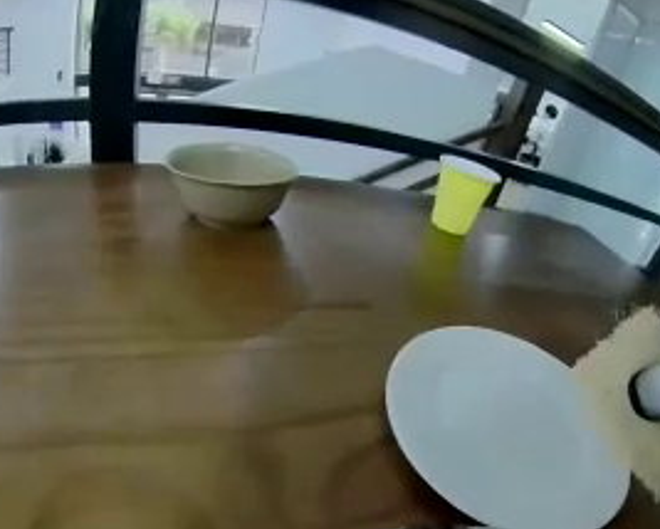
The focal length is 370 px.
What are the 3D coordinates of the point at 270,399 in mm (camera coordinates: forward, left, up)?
(184, 32, -66)

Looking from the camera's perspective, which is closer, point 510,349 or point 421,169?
point 510,349

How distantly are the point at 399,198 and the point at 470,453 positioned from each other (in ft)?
1.25

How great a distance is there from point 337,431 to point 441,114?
2300 mm

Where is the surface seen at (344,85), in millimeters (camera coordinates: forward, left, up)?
(1963, -47, 938)

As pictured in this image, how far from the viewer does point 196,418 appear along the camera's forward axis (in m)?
0.17

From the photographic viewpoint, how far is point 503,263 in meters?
0.39

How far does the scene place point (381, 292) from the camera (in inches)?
11.32

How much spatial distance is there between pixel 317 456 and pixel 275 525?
0.04 metres

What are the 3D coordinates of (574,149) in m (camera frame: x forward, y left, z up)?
(3.571, -2.585, 1.402)

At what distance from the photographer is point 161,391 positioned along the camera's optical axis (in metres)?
0.18

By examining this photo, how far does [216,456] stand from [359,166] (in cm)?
210.2

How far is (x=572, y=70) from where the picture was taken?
1.770 feet

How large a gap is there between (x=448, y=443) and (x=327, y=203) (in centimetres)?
31.2

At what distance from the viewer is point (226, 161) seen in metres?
0.38

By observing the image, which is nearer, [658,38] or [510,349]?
[510,349]

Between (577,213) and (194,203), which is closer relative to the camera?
(194,203)

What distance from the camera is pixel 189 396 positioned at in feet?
0.59

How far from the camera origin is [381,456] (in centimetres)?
16.0

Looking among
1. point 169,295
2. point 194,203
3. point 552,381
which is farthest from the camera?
point 194,203

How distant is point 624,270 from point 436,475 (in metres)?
0.55

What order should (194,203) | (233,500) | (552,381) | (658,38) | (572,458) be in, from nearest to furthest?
(233,500), (572,458), (552,381), (194,203), (658,38)

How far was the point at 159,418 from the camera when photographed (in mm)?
166
